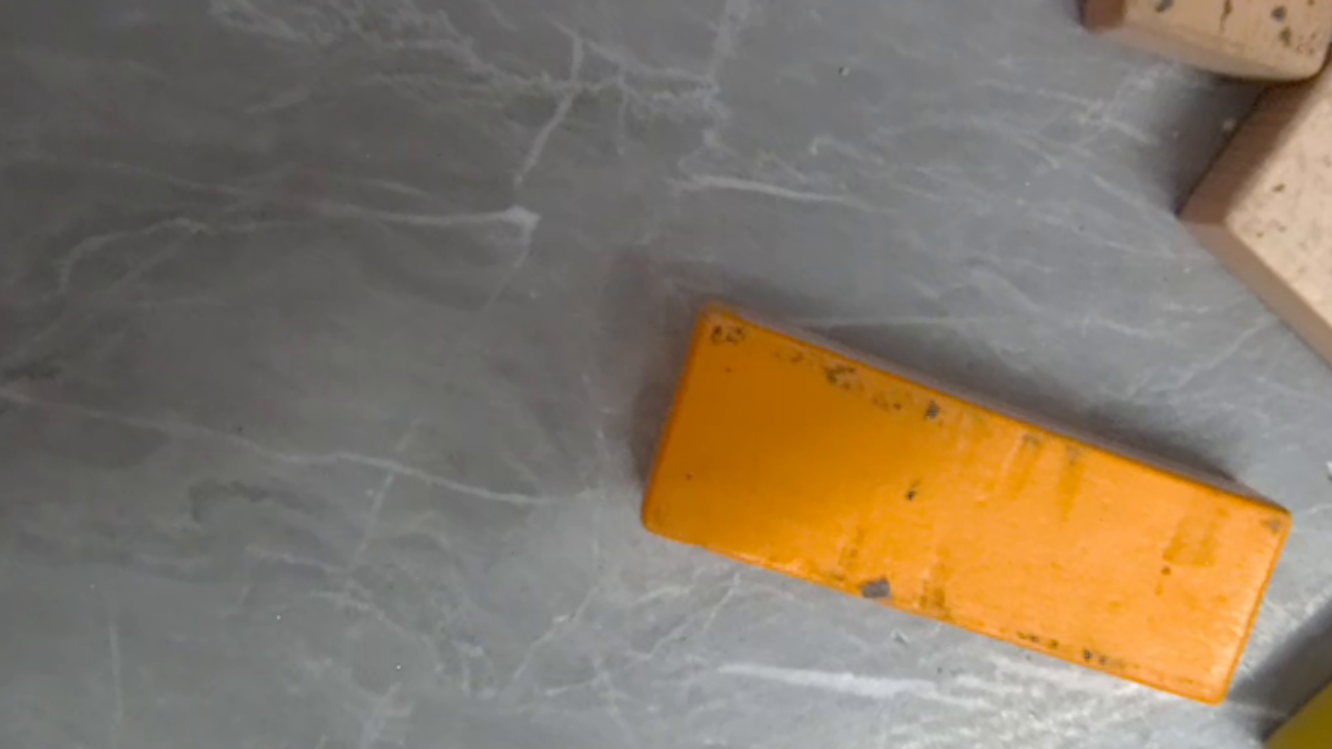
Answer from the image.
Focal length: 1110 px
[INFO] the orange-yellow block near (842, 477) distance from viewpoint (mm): 144
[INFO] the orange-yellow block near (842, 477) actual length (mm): 85
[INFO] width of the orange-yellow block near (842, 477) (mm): 27
